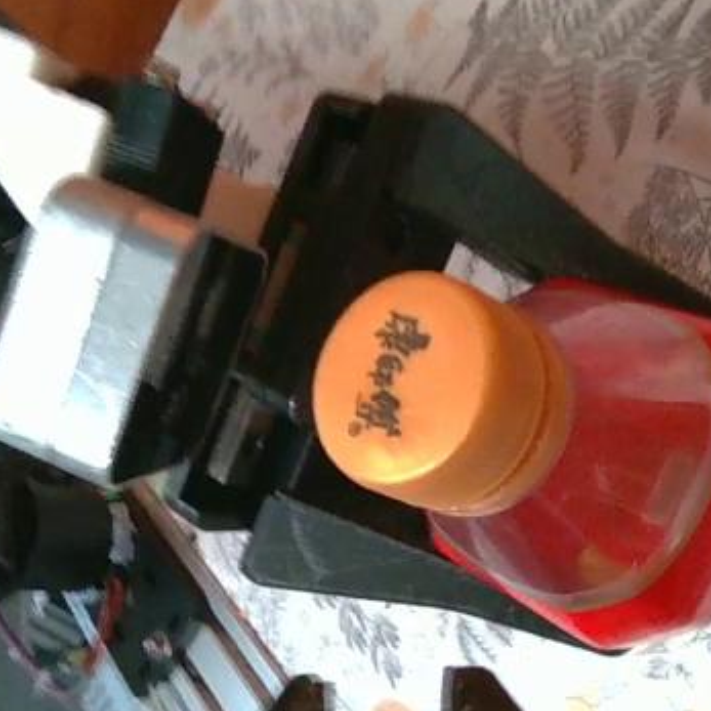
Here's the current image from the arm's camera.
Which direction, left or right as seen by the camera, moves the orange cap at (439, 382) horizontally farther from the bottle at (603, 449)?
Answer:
Left.
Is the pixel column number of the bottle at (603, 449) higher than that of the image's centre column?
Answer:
Yes.
